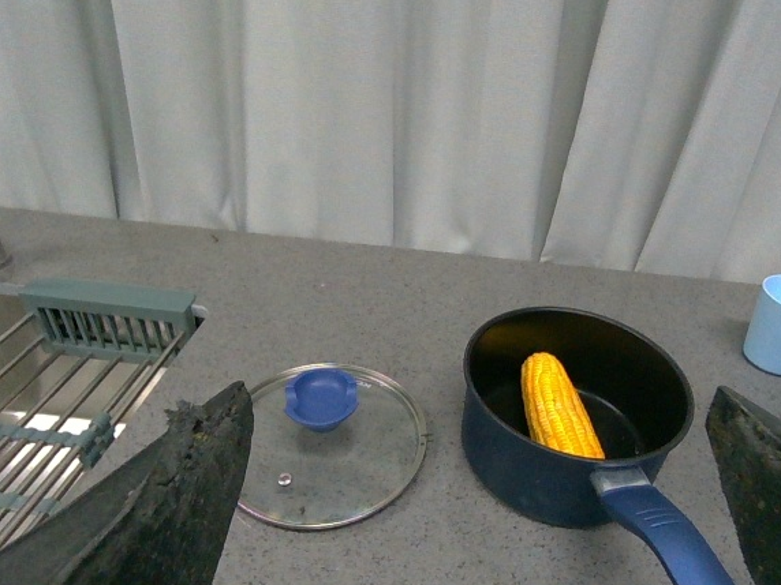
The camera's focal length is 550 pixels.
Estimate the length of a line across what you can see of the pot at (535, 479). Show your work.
Physical size ≈ 14.4 cm
Edge pixels: (583, 527), (679, 370)
Apparent size = sqrt((679 - 583)^2 + (527 - 370)^2) = 184 px
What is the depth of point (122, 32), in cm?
60.9
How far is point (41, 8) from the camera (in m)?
0.613
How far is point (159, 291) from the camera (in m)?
0.621
